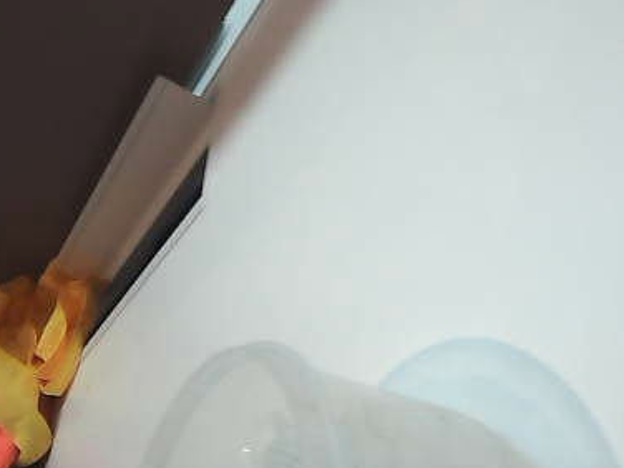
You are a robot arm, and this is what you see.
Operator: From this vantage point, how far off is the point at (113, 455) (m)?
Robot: 0.591
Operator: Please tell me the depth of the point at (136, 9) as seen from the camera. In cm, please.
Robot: 59.4
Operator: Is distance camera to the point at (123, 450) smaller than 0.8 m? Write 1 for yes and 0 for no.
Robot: 1
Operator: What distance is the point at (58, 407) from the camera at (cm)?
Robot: 87.4
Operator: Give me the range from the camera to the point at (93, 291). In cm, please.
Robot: 86.5
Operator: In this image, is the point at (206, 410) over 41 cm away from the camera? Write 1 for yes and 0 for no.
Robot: 0
